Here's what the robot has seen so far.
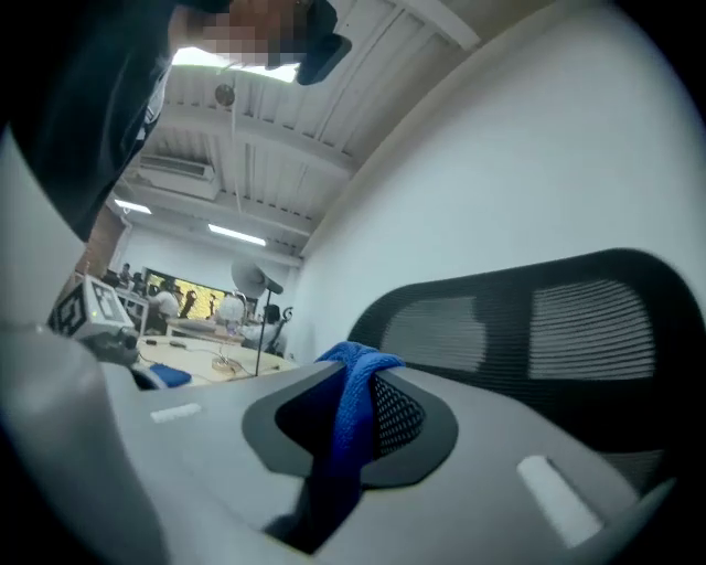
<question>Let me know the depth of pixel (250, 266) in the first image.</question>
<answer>Its depth is about 53 centimeters.</answer>
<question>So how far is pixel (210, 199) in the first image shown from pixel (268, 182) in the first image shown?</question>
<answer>122 centimeters or so.</answer>
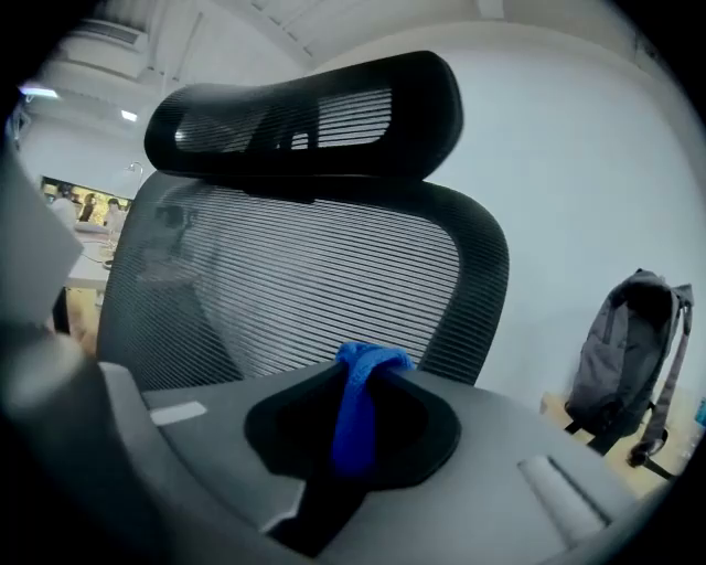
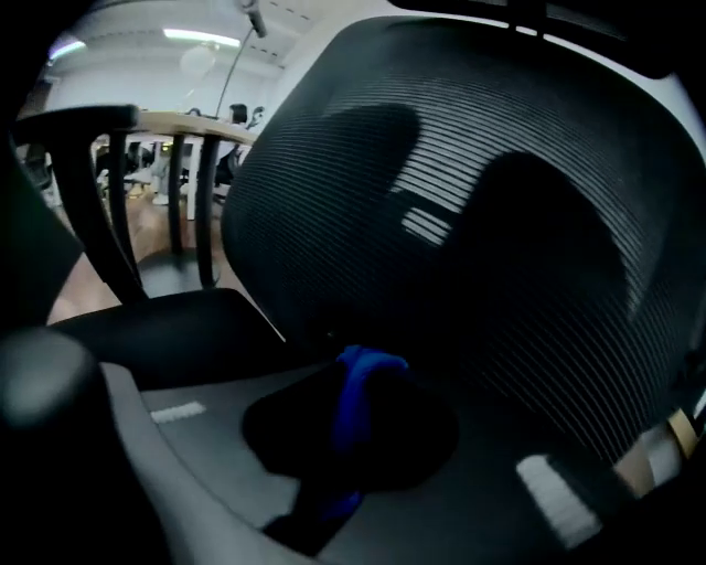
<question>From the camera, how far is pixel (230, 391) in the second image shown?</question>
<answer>Depth: 5 centimeters.</answer>
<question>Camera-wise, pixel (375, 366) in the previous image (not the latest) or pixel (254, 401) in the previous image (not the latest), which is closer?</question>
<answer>Pixel (254, 401) in the previous image (not the latest) is nearer.</answer>
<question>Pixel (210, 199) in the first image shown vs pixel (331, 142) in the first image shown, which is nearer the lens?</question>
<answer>That's pixel (331, 142) in the first image shown.</answer>
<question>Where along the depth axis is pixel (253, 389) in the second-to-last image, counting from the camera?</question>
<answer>Somewhere near 6 centimeters.</answer>
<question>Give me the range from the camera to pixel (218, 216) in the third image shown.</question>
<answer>Approximately 137 centimeters.</answer>
